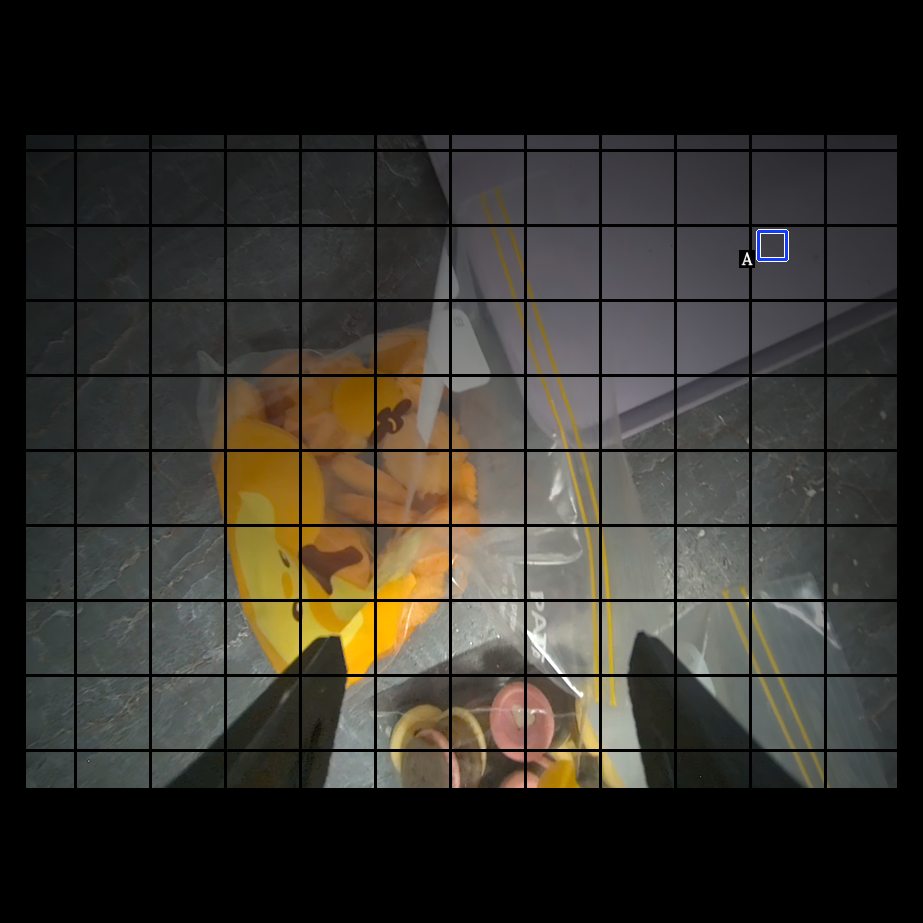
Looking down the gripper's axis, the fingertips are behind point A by 18.8 centimeters.
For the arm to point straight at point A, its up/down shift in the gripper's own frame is 7.7 centimeters up.
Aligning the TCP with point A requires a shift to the right.
